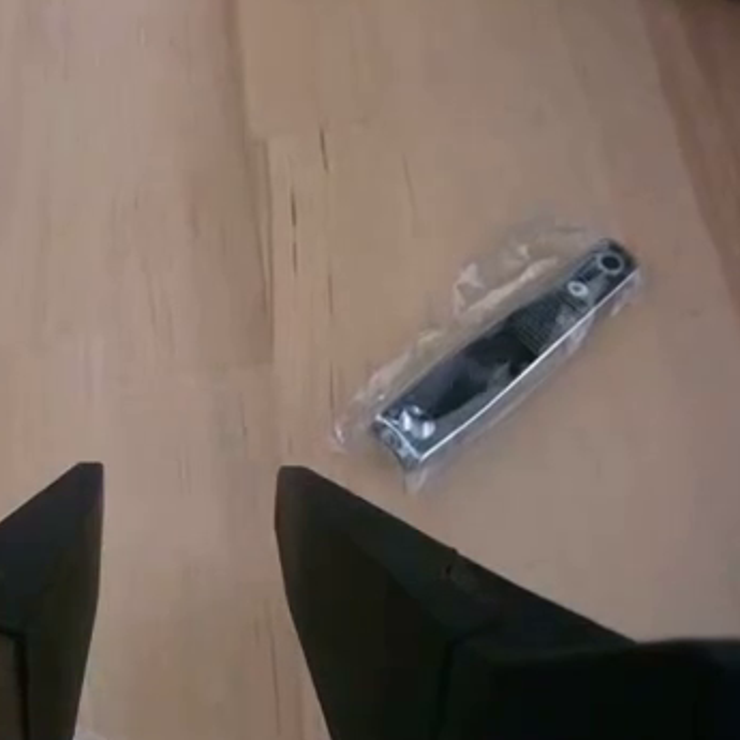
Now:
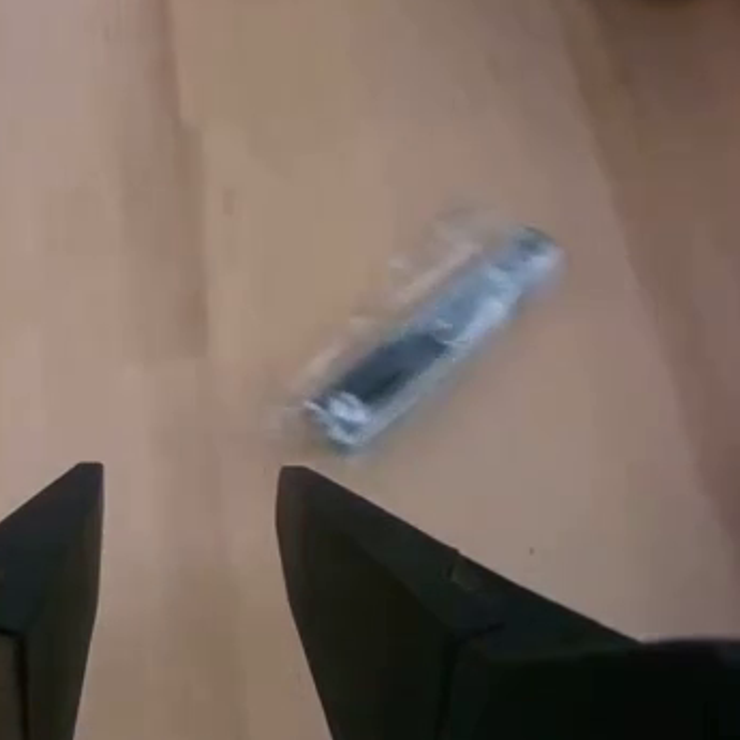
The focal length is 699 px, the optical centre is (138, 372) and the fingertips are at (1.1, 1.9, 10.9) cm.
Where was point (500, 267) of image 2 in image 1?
[578, 279]
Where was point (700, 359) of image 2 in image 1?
out of view
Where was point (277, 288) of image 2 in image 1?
[344, 299]
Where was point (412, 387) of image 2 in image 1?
[480, 401]
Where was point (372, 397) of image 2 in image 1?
[438, 411]
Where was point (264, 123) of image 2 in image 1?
[333, 131]
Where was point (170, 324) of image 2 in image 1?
[232, 334]
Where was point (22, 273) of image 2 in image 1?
[85, 279]
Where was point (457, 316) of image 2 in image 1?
[531, 329]
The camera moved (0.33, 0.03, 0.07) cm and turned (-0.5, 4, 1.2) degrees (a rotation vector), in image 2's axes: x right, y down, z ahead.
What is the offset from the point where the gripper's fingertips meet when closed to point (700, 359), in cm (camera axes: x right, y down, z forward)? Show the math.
In image 1: out of view, so can't triangulate
Depth by eye ≈ 16.6 cm
Right of the camera ≈ 13.6 cm
Down from the camera ≈ -0.3 cm
From the fingertips = (right, down, depth) - fingertips = (13.6, -0.3, 16.6) - (1.1, 1.9, 10.9) = (12.5, -2.2, 5.7) cm
Between the fingers? no
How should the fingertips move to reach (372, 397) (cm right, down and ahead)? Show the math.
In image 1: (438, 411)
Lens distortion: small, but the shift is too small to rely on once the turn is undone
Depth by eye ≈ 16.7 cm
Right of the camera = (x - centre x) · depth / focal length = (372 - 138) · 16.7 / 699 = 5.6 cm
Down from the camera = (y - centre y) · depth / focal length = (397 - 372) · 16.7 / 699 = 0.6 cm
From the fingertips = (right, down, depth) - fingertips = (5.6, 0.6, 16.7) - (1.1, 1.9, 10.9) = (4.5, -1.3, 5.8) cm
Between the fingers? no
